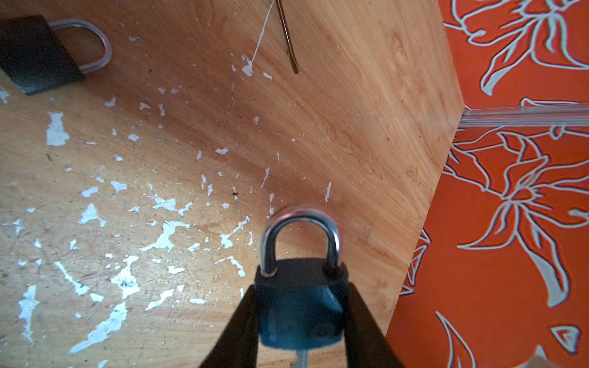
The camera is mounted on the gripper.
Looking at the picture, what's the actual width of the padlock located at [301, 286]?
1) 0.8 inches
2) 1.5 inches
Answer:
2)
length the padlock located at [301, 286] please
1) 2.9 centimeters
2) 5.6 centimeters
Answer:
2)
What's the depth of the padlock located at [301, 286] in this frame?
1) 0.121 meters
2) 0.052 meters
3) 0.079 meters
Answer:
3)
